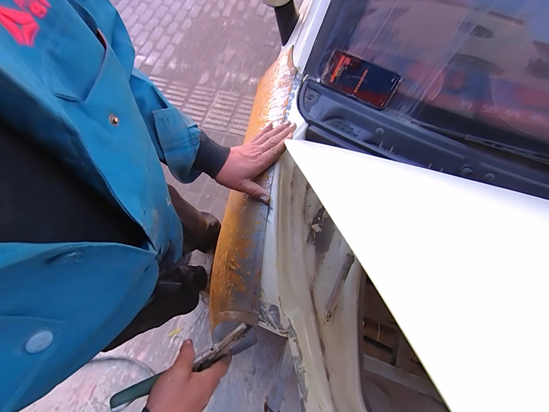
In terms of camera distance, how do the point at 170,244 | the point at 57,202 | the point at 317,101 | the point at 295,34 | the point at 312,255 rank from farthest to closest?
the point at 295,34 > the point at 317,101 > the point at 312,255 > the point at 170,244 > the point at 57,202

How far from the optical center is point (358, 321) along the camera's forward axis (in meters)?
0.461

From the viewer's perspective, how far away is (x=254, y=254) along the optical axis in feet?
1.460

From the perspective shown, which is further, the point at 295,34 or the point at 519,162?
the point at 295,34

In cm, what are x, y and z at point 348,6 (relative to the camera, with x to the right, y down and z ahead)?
(16.9, -45.2, 55.0)

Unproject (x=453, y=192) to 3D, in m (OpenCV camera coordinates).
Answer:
(0.311, -0.023, 0.423)

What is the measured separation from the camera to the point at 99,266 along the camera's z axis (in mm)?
191

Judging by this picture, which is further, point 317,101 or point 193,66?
point 193,66

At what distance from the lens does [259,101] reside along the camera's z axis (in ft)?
2.101

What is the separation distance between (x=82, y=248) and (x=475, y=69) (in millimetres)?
1195

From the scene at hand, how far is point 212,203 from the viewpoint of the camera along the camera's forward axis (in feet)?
4.989

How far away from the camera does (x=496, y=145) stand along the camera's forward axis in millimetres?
458

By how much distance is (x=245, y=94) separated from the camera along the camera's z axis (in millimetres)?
1887

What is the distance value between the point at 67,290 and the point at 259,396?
1.177 metres

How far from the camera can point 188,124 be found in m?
0.429

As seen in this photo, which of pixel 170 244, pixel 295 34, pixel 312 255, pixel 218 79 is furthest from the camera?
pixel 218 79

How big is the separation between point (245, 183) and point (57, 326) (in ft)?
1.088

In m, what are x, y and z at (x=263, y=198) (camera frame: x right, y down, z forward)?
(-0.021, -0.014, 0.461)

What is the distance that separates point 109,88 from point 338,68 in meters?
0.491

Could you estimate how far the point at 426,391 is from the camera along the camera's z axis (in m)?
0.700

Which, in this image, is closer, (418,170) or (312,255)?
(418,170)

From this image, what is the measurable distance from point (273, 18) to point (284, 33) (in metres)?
1.906

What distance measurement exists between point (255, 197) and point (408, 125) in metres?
0.355
